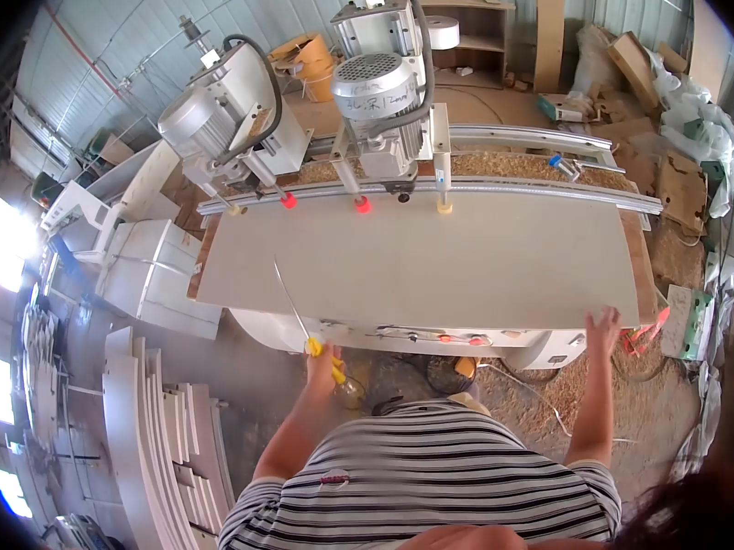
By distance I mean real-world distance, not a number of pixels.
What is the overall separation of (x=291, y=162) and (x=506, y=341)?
84.6 cm

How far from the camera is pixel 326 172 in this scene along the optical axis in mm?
875

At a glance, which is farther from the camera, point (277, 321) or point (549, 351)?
point (277, 321)

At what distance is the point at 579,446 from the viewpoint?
0.989 ft

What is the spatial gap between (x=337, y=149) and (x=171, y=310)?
4.391 feet

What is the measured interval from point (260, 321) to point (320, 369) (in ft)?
1.36

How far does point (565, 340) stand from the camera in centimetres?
62.5

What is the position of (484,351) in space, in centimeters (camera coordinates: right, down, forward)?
(48.2, 31.8, 106.0)

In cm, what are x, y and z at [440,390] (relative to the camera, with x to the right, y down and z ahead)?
(35.0, 55.5, 123.6)

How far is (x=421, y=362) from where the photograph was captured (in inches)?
52.22

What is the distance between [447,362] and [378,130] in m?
1.14

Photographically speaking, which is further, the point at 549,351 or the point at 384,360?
the point at 384,360

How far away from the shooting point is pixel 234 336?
162.2 cm

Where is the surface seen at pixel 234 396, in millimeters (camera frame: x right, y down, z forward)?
(-836, 759, 1508)

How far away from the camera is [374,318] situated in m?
0.86

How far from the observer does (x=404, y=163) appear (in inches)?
21.28

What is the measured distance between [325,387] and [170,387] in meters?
1.19

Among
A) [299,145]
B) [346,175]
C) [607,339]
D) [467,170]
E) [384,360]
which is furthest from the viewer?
[384,360]

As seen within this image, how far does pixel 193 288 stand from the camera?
0.86 meters

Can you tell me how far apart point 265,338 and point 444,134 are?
848 millimetres

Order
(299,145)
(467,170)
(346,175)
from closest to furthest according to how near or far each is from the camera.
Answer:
(346,175), (467,170), (299,145)

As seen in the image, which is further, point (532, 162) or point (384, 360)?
point (384, 360)

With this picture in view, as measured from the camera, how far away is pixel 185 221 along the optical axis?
209.3cm
